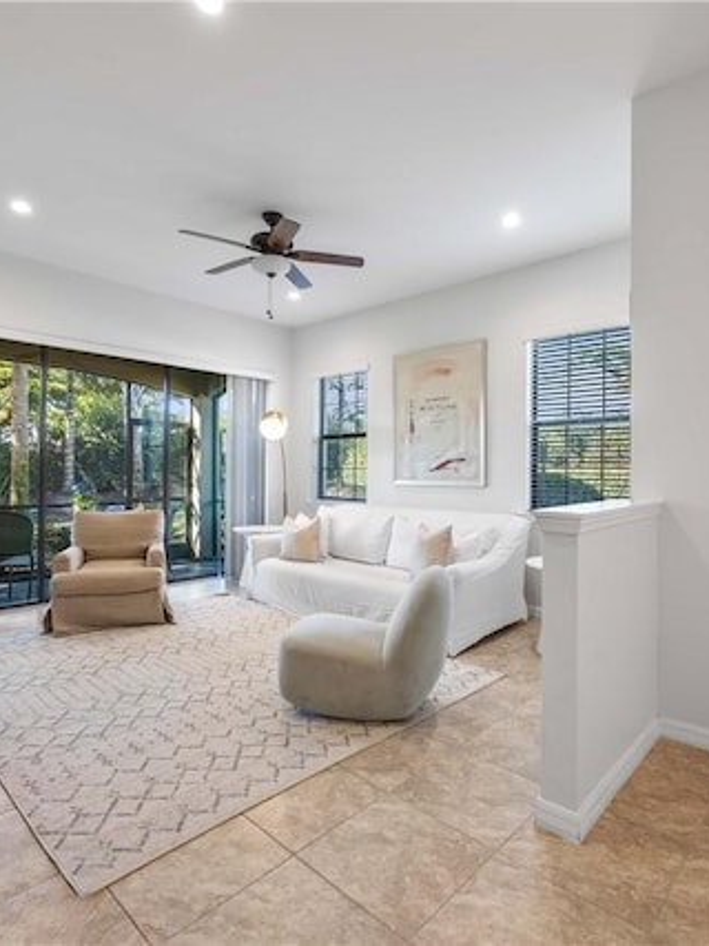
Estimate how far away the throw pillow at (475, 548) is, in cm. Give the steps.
Edges: (451, 550), (498, 538)
True span ≈ 37.0 cm
Span in pixels = √((498 − 451)² + (550 − 538)²) = 49 px
Focal length ≈ 560 px
Depth = focal length × true span ÷ span in pixels = 560 × 37.0 ÷ 49 = 422.9 cm
